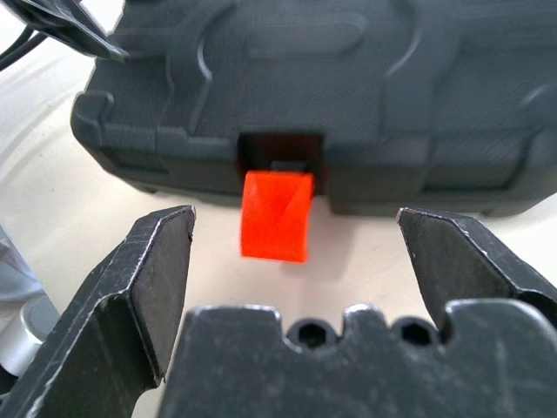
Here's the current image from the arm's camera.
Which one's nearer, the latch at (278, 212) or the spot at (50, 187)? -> latch at (278, 212)
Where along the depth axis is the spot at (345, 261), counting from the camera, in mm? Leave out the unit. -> 161
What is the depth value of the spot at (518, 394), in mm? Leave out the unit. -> 43
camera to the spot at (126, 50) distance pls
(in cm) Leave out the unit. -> 17.7
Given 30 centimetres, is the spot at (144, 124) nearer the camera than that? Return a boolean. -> true
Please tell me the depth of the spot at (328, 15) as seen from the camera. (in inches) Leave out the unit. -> 5.9
